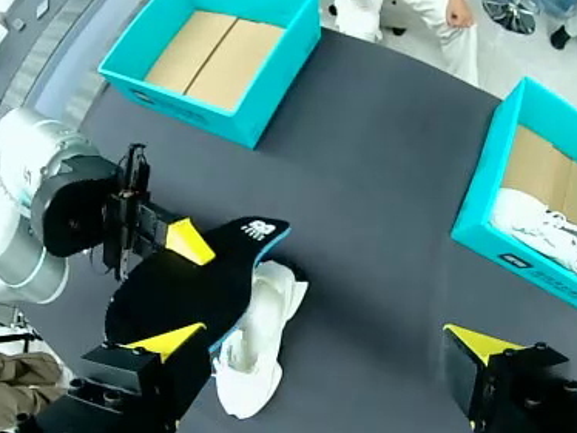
Prompt: Camera-to-surface at (158, 305) range?
Response: 7.1 in

Prompt: Seen from the camera, which is farther off, the surface at (522, 162) or the surface at (574, 285)?
Response: the surface at (522, 162)

Prompt: Hey, which is nearer the camera, the surface at (406, 336) or the surface at (101, 125)?
Response: the surface at (406, 336)

Prompt: How much distance separates the camera from the surface at (158, 10)?
Response: 23.5 in

Prompt: Is the surface at (124, 91) at less than 50 in from the camera?
Response: yes

Prompt: If you stretched a string from the surface at (406, 336) straight to the surface at (101, 125), how long would it be?
Response: 32.3 in

Prompt: What is the direct line distance between the surface at (574, 285) and the surface at (158, 10)?
Response: 39.4 in

